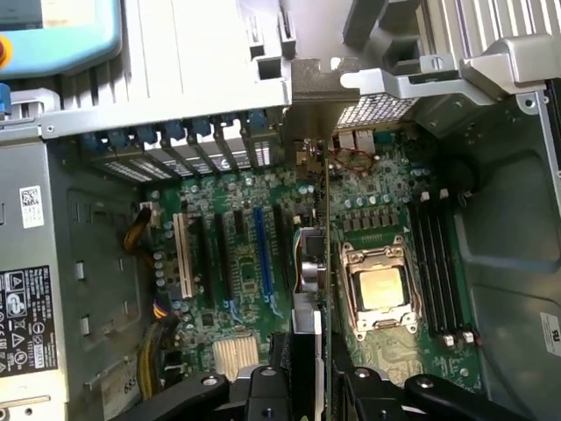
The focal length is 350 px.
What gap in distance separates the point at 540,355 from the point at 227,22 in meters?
0.452

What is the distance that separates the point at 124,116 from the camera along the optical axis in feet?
0.719

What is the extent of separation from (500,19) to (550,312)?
352 millimetres

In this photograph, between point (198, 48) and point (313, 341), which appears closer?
point (313, 341)

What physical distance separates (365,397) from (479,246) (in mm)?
304

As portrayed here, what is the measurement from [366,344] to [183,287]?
197 mm

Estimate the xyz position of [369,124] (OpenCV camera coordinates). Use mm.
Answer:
(88, -89, 338)

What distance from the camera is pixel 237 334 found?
0.355 m

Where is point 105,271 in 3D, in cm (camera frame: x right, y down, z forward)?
(-14.1, 4.6, 27.7)

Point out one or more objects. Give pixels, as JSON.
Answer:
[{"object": "black cooler", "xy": [308, 263]}]

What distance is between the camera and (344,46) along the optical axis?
0.399 meters

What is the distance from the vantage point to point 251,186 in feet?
1.214

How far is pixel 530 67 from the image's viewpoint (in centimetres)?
22.6

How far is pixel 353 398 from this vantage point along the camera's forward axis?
85mm

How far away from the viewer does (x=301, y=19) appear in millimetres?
401

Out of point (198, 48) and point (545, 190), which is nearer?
point (545, 190)

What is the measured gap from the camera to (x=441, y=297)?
0.360 m

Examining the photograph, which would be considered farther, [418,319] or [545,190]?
[418,319]
